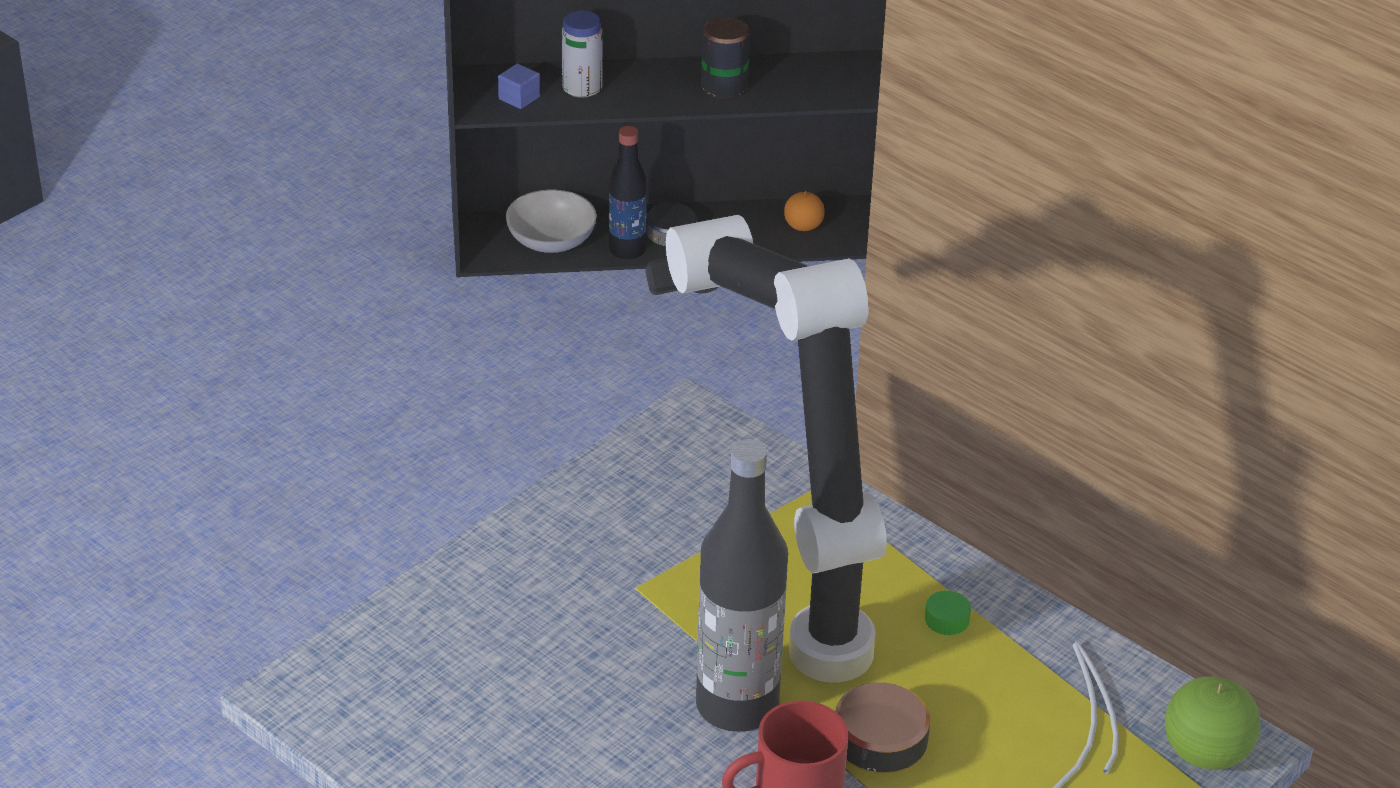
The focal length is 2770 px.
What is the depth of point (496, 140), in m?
4.533
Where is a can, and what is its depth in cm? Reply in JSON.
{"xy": [884, 726], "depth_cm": 245.3}
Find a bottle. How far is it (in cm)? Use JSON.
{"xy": [741, 602], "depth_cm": 238.9}
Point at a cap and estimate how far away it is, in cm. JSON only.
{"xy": [947, 612], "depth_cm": 259.1}
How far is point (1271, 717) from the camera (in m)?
2.973
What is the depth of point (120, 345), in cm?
433.5
